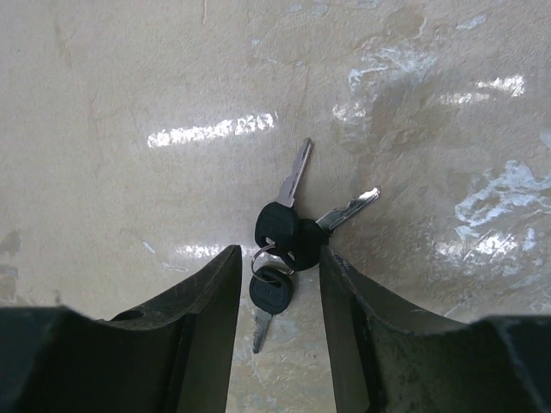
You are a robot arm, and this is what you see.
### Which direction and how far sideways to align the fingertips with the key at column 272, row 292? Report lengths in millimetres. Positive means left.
3

